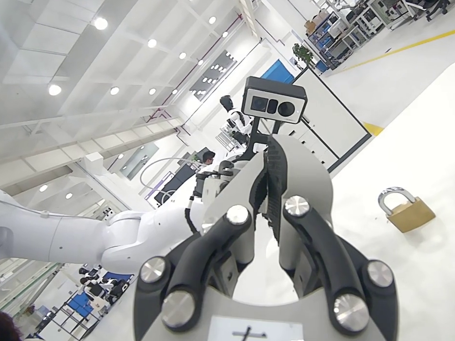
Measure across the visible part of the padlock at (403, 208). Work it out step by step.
Actual size ≈ 4.2 cm
Edges: (390, 222), (415, 197)
Size in pixels = sqrt((415 - 390)^2 + (222 - 197)^2) = 35 px
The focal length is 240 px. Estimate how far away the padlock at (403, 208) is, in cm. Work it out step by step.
Depth = focal length * actual size / size in pixels = 240 * 4.2 / 35 = 28.8 cm
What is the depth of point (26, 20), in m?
2.61
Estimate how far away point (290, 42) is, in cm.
571.5
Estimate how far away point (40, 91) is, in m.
3.40
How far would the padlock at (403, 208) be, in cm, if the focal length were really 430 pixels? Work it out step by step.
Depth = focal length * actual size / size in pixels = 430 * 4.2 / 35 = 51.6 cm
